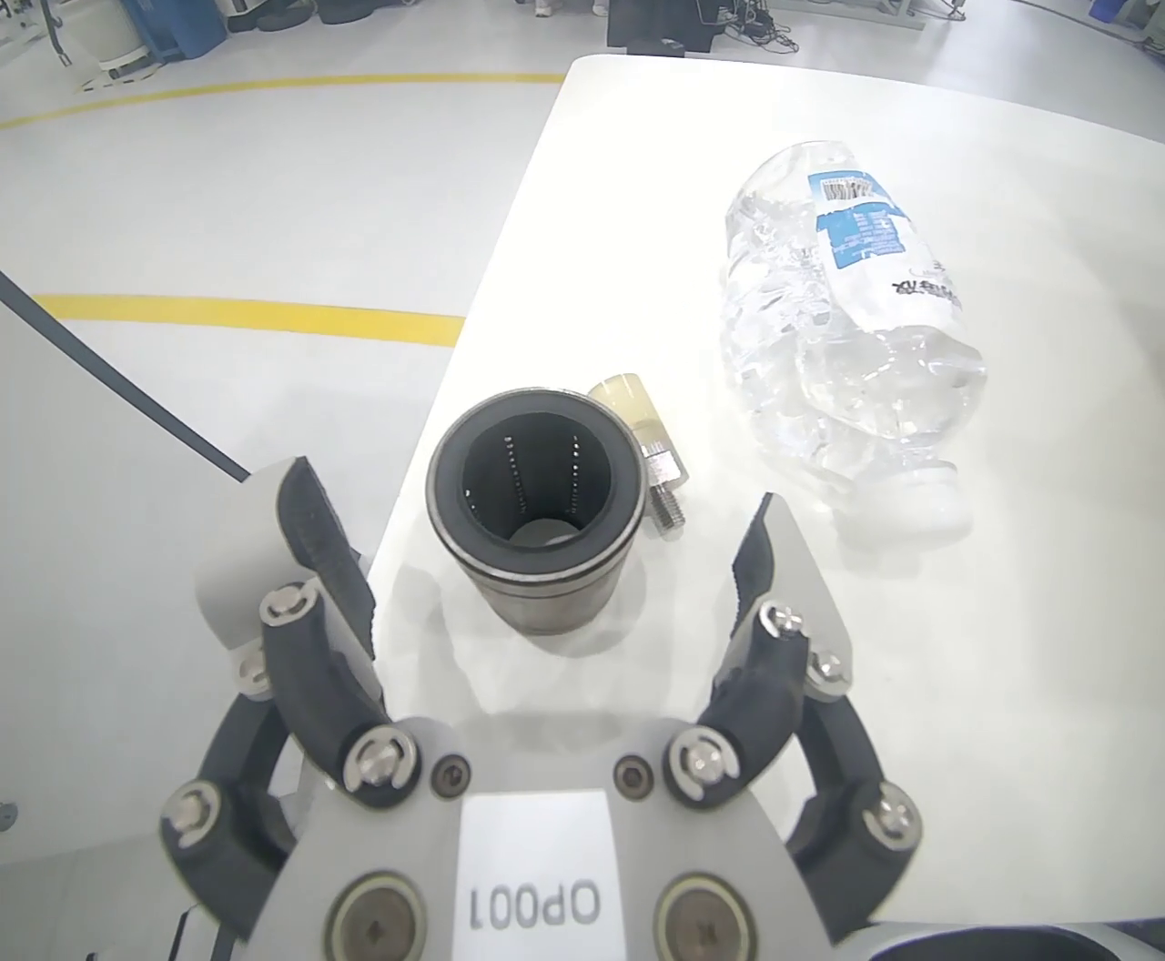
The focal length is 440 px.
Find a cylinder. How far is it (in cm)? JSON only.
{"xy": [535, 489], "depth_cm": 14.0}
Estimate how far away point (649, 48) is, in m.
1.796
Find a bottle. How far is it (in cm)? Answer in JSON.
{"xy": [856, 369], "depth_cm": 14.7}
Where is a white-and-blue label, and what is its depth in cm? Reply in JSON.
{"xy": [856, 211], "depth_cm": 16.6}
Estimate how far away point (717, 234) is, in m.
0.252
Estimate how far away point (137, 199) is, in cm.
145.6
